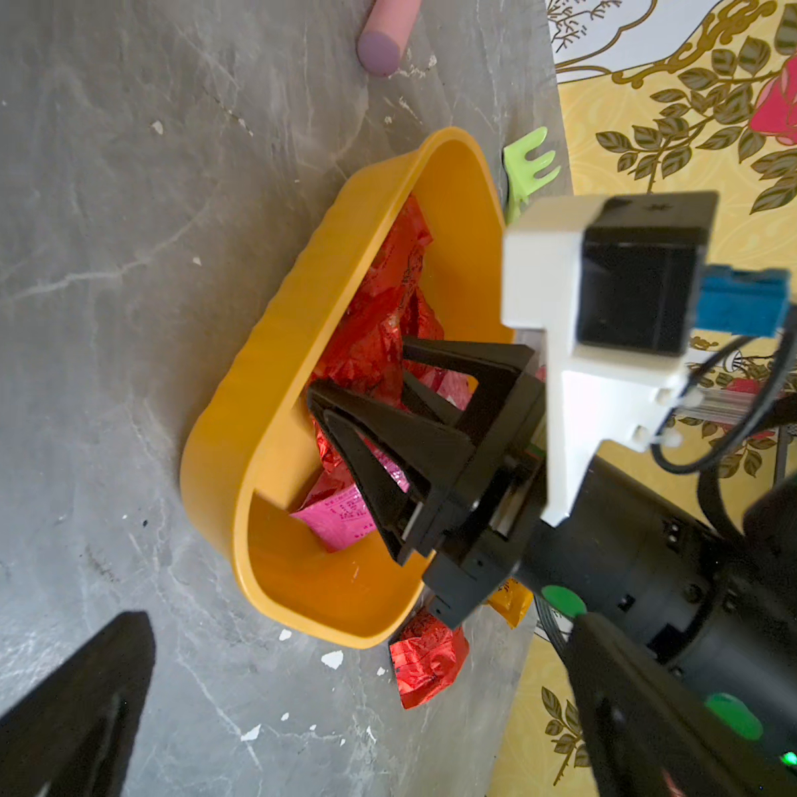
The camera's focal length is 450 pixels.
> In 3D, how far are the fingertips from the red sachet near column 431, row 649 (inches)?
The distance from the fingertips to the red sachet near column 431, row 649 is 13.5 in.
